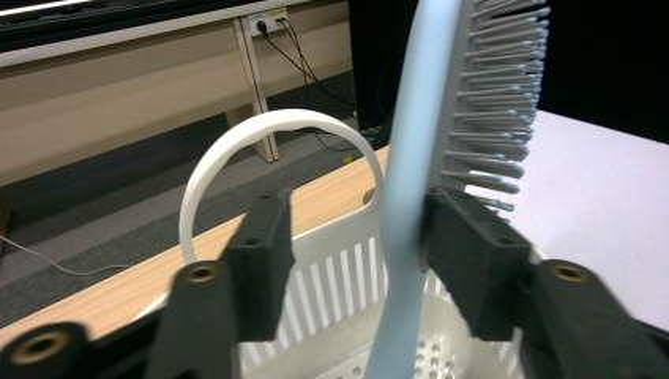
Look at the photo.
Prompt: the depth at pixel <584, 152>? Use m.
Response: That's 0.354 meters.

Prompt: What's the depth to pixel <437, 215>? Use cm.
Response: I'd say 9.2 centimeters.

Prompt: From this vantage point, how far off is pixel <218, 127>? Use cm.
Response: Around 223.3 centimeters.

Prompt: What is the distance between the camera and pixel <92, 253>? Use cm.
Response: Approximately 134.7 centimeters.

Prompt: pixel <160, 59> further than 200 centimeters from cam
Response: No

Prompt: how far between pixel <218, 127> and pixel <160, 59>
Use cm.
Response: Straight line: 96.5 centimeters.

